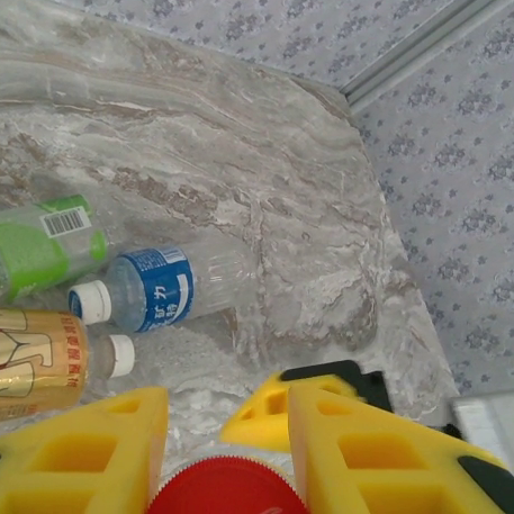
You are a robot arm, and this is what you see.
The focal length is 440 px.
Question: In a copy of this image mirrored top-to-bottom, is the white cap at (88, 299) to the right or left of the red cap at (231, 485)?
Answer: left

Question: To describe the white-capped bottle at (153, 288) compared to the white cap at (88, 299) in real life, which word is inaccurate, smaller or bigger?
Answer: smaller

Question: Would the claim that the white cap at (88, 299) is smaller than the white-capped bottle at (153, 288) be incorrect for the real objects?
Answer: no

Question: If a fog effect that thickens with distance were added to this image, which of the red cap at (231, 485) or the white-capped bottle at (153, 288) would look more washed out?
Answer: the white-capped bottle

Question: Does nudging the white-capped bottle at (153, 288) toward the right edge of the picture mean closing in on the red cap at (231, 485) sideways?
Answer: yes

